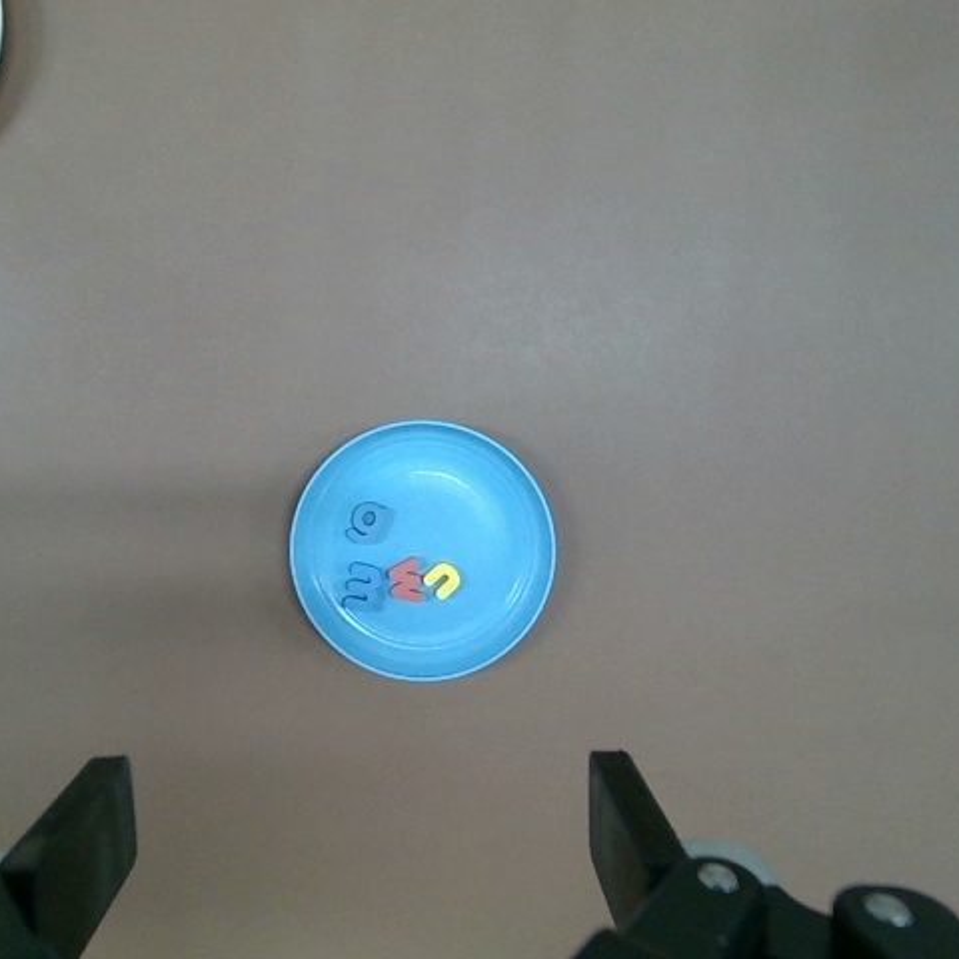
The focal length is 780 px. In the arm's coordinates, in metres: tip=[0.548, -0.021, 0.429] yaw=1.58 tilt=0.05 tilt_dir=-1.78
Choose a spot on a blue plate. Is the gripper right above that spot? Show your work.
Blue plate: pixel (420, 538)
Where the gripper would land: (420, 502)
Error right in the picture: about 0.000 m
Error up in the picture: about -0.028 m
Picture right, in the arm's axes = (cos(yaw), sin(yaw)) = (cos(1.58), sin(1.58)) = (-0.009, 1.000)
Picture up, in the arm's axes = (-sin(yaw), cos(yaw)) = (-1.000, -0.009)
Move = error right * picture right + error up * picture up = 0.000 * (-0.009, 1.000) + (-0.028) * (-1.000, -0.009) = (0.028, 0.000) m
New position = tip + move = (0.548, -0.021) + (0.028, 0.000) = (0.576, -0.021) m
Length of the move = sqrt(0.028^2 + 0.000^2) = 0.028 m
Lined up (within 0.02 m)? 0.028 >= 0.02, so no
